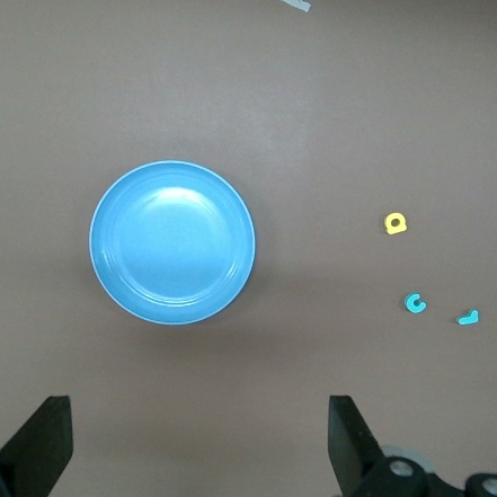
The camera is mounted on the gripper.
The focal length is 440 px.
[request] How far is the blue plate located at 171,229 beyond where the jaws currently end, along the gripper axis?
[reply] 37.8 centimeters.
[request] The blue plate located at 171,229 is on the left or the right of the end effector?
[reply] Left.
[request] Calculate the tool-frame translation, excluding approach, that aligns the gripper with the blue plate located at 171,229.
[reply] 6.0 centimeters to the left, 4.3 centimeters up.
